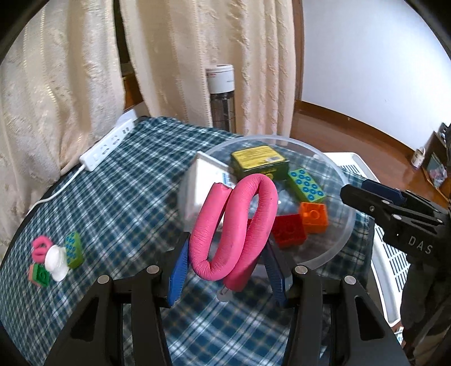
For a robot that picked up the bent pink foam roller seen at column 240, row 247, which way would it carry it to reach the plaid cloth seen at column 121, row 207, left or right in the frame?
left
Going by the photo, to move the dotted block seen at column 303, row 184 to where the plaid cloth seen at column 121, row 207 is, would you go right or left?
left
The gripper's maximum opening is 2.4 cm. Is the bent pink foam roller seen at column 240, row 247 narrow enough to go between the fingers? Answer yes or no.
no
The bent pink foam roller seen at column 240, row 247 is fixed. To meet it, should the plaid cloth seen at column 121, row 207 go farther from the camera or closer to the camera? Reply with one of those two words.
closer
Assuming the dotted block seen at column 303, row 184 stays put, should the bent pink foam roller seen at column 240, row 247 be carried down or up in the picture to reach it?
up
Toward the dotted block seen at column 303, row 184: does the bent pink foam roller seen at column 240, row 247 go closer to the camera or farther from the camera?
farther
